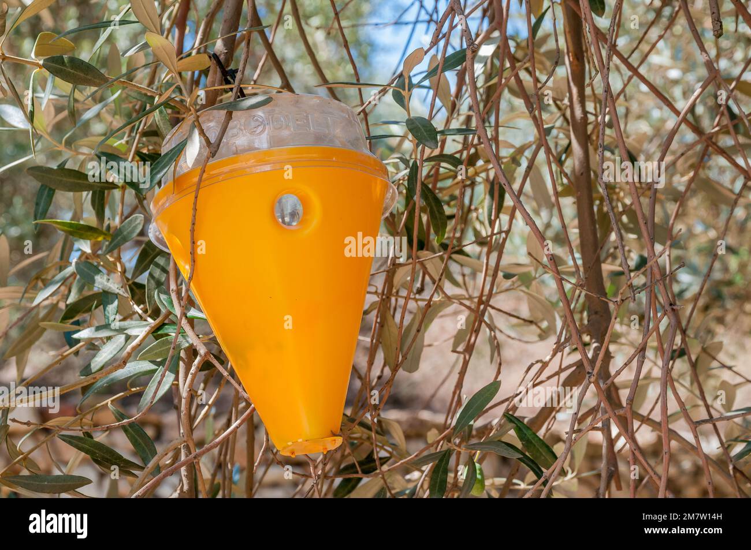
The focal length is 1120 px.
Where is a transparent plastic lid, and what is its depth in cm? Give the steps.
Position in the image: (268, 135)
Edge pixels: (164, 150), (358, 122)
Apparent size = sqrt((358 - 164)**2 + (150 - 122)**2) = 196 px
Actual size ~ 10.2 cm
Depth = focal length * actual size / apparent size = 1120 * 10.2 / 196 = 58.3 cm
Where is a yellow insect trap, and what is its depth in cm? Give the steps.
Position in the image: (281, 252)
Edge pixels: (272, 96), (302, 453)
Apparent size = sqrt((302 - 272)**2 + (453 - 96)**2) = 358 px
Actual size ~ 18.6 cm
Depth = focal length * actual size / apparent size = 1120 * 18.6 / 358 = 58.2 cm
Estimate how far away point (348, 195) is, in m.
0.584
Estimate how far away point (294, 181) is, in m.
0.571
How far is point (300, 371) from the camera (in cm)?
58.4
